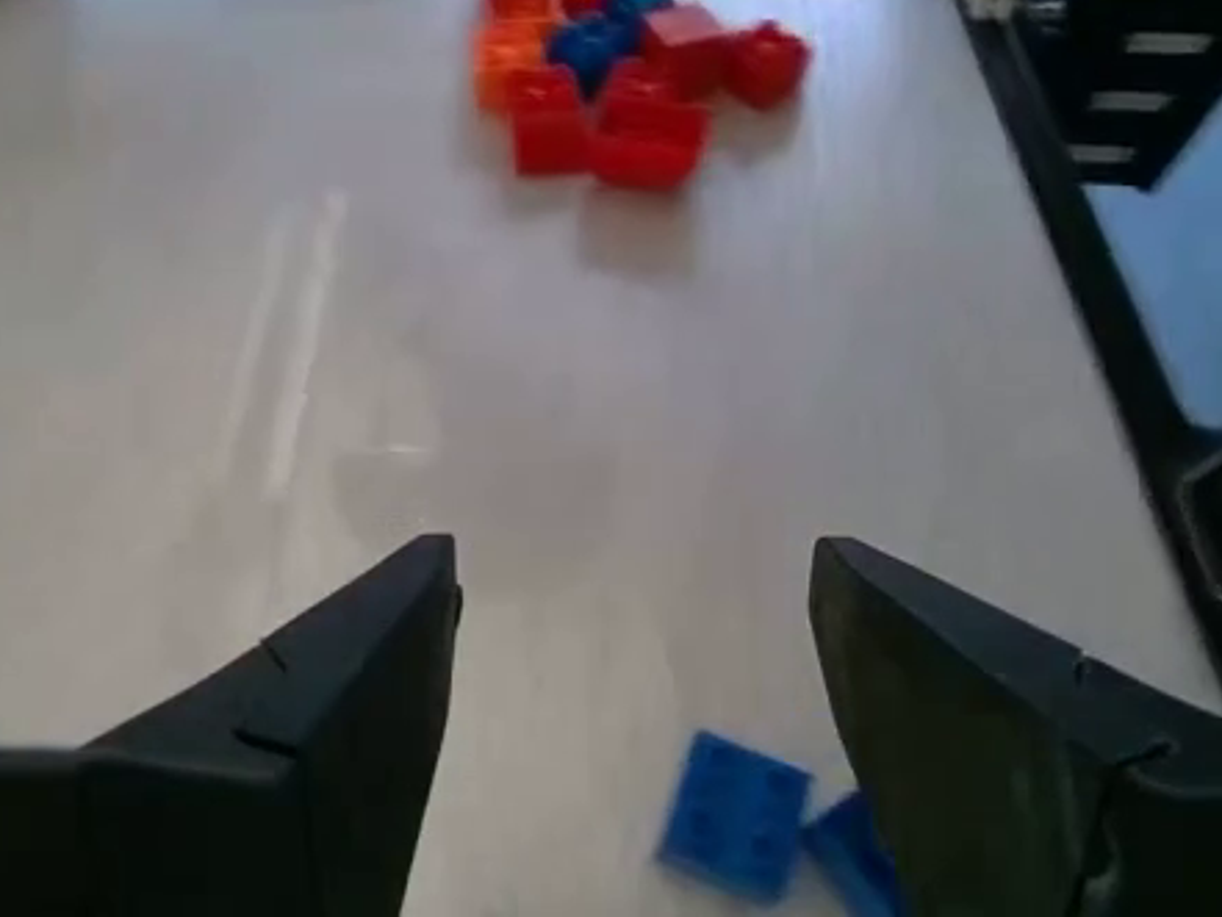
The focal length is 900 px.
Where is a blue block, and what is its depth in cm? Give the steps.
Position in the image: (744, 790)
Opposite edges: (676, 800), (793, 836)
Span in pixels = sqrt((793 - 676)**2 + (836 - 800)**2) = 122 px
Physical span ~ 3.0 cm
Depth = focal length * physical span / span in pixels = 900 * 3.0 / 122 = 22.1 cm
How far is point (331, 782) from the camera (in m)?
0.067
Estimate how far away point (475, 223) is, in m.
0.371
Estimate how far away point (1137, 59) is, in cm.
56.8
